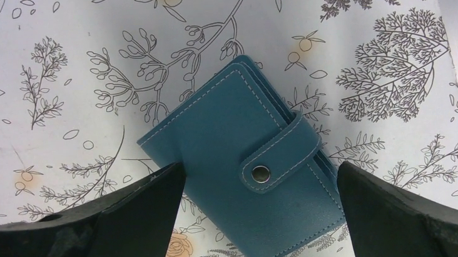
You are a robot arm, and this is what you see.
* **gripper opening for the small teal stitched card holder:** 4.1 inches
